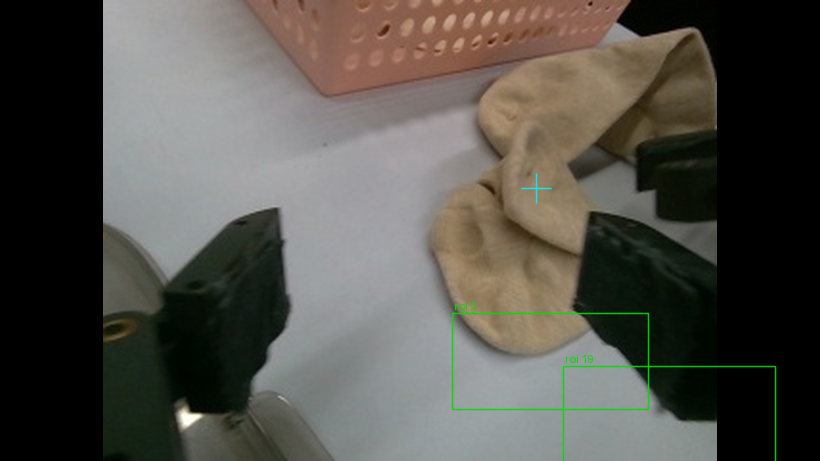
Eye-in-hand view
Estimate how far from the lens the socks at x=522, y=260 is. The camera is 17.8 centimeters from the socks at x=522, y=260.
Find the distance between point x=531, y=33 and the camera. 28.8 centimeters or so.
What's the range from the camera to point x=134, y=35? Roughly 21.6 centimeters from the viewpoint.
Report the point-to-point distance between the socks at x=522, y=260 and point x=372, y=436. It's about 9.2 centimeters.
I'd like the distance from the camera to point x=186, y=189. The depth is 16.6 centimeters.
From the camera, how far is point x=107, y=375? Close to 5.3 centimeters.
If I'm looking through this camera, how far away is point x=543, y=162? About 20.5 centimeters from the camera.
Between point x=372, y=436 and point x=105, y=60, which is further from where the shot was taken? Point x=105, y=60 is further away.
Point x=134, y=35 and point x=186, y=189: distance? Roughly 11.6 centimeters in a straight line.
